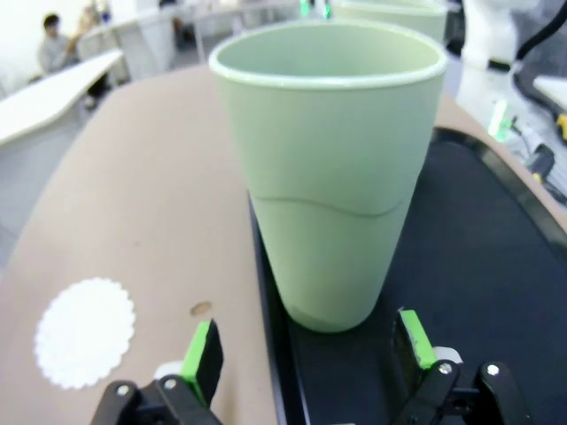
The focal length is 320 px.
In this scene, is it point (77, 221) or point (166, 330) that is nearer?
point (166, 330)

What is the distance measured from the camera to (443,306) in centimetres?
19.4

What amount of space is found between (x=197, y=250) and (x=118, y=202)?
4.97 inches

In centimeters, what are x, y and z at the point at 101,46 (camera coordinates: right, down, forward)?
(-187.6, -176.4, 264.8)

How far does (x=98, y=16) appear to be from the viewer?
2.702m

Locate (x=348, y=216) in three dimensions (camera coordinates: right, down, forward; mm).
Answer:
(23, 0, 114)

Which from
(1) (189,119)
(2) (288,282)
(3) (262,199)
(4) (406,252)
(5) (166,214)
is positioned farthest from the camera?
(1) (189,119)

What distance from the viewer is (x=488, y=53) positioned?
1.543ft

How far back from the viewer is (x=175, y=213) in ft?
0.949

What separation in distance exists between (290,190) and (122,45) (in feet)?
12.098

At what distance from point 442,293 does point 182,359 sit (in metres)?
0.180

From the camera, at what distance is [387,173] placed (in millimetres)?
102

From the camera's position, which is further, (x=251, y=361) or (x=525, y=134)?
(x=525, y=134)

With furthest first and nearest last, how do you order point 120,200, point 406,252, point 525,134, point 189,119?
point 525,134
point 189,119
point 120,200
point 406,252

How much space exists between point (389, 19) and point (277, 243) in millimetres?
152

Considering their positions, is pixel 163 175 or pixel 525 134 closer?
pixel 163 175

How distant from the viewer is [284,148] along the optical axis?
0.095 metres

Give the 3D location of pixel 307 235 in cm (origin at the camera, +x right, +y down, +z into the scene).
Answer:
(1.0, 0.7, 12.5)

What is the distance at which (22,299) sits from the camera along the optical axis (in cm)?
22.6

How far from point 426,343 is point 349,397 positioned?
7.8cm

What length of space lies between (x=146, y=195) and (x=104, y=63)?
3.112 feet

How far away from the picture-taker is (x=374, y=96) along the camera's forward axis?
0.078 m

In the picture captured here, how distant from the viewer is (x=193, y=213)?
287mm
